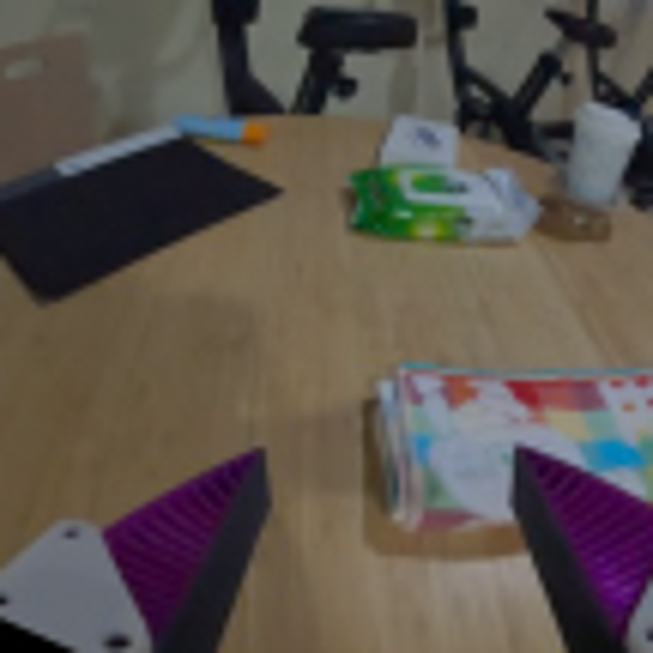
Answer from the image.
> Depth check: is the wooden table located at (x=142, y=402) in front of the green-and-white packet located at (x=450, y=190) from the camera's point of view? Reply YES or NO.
YES
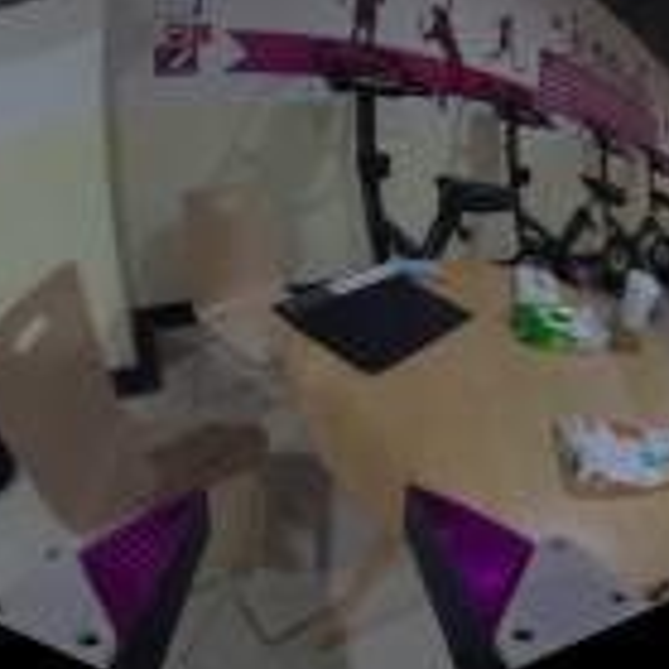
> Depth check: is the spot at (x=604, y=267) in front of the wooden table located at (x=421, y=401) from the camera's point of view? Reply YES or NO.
NO
